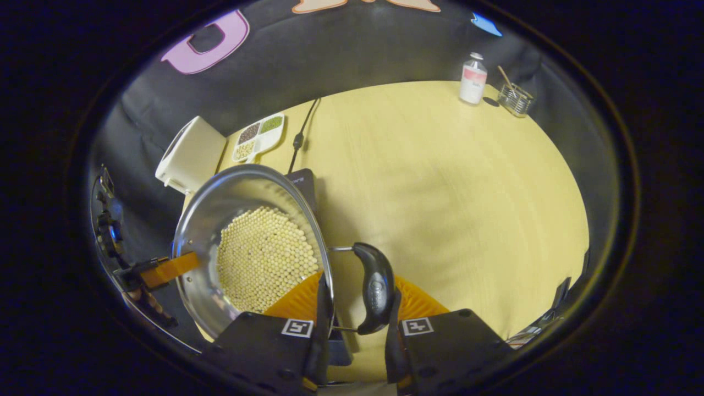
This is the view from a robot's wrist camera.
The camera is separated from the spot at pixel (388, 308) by 0.096 meters.
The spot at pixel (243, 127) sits 0.442 meters from the camera.
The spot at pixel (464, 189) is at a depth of 0.252 meters.
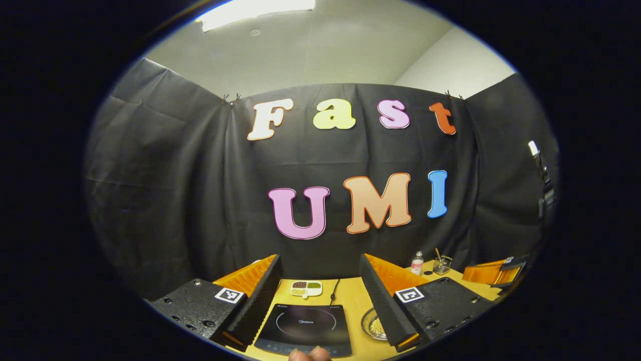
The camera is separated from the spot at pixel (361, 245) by 0.721 meters.
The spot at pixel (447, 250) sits 0.619 meters from the camera.
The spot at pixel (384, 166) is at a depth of 0.728 meters.
